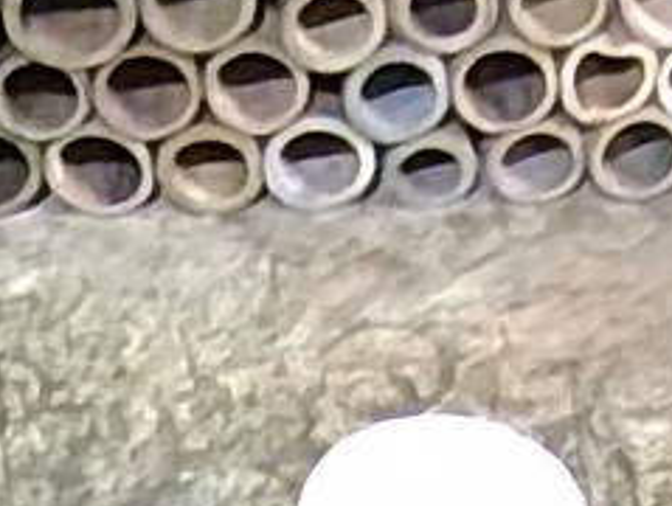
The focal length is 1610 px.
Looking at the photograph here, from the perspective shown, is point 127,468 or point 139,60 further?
point 139,60

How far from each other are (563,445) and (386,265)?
15.7 centimetres

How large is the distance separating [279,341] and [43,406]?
0.378 ft

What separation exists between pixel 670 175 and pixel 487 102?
0.11 meters

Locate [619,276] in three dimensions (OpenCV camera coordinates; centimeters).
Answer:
(14.7, 1.2, 82.9)

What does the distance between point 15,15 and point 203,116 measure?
10.7 cm

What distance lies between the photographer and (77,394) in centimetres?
76.4

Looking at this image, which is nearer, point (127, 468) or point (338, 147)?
point (127, 468)

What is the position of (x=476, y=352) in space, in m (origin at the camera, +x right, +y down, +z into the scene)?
(0.068, 0.049, 0.783)

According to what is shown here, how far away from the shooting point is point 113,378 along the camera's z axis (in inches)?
30.50

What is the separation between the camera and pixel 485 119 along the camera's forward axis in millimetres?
862

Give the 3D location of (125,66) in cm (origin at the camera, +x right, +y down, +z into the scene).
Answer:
(-10.4, -9.2, 82.4)

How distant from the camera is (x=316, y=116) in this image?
848 mm

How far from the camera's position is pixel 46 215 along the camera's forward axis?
0.87m

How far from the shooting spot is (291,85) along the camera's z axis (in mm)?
838

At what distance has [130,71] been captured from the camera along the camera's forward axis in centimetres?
82.7

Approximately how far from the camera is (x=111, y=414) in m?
0.75

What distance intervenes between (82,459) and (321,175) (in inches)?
8.98

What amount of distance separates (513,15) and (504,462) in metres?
0.32

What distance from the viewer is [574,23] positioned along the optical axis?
2.689ft

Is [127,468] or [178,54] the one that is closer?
[127,468]
